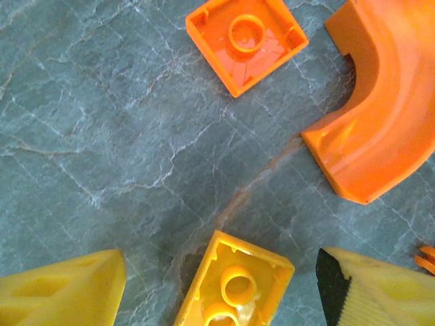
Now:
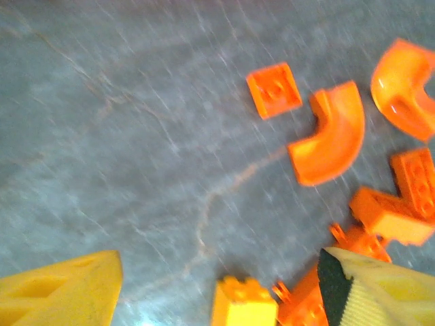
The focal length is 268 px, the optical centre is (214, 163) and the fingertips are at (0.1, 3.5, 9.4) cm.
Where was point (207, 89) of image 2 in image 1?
[120, 74]
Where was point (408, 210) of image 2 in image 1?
out of view
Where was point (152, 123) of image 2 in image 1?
[41, 168]
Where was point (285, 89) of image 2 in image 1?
[267, 25]
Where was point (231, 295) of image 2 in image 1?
out of view
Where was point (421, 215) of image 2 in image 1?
out of view
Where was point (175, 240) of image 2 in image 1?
out of view
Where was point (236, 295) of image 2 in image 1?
out of view
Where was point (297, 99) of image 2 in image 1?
[298, 36]
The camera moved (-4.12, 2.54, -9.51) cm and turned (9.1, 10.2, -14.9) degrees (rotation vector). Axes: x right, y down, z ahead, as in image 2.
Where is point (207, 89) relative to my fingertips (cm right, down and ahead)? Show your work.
In image 1: (120, 74)
Lens distortion: small
Corrected for the turn = (120, 74) rotated by (-9.1, -10.2, 14.9) degrees = (91, 87)
Disparity in x = 91 - 207 = -116 px
Pixels from centre = 91 - 214 = -123 px
Depth = (focal length * move right - pixels from centre * move ahead) / disparity = (268 * (-4.12) - (-123) * (-9.51)) / (-116) = (-1104.16 - 1169.73) / (-116) = -2273.89 / (-116) = 19.6 cm
Right of the camera = (x - centre x) * depth / focal length = (207 - 214) * 19.6 / 268 = -0.5 cm
Down from the camera = (y - centre y) * depth / focal length = (89 - 163) * 19.6 / 268 = -5.4 cm
From the fingertips = (right, down, depth) - fingertips = (-0.5, -5.4, 19.6) - (0.1, 3.5, 9.4) = (-0.6, -8.9, 10.2) cm
Would closing now pinch that exact spot? no
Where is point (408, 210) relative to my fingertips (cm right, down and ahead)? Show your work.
In image 1: out of view, so can't triangulate
Depth ~ 20.6 cm
Right of the camera ~ 15.1 cm
Down from the camera ~ 3.7 cm
From the fingertips = (right, down, depth) - fingertips = (15.1, 3.7, 20.6) - (0.1, 3.5, 9.4) = (15.0, 0.2, 11.2) cm
Would closing now pinch that exact spot? no
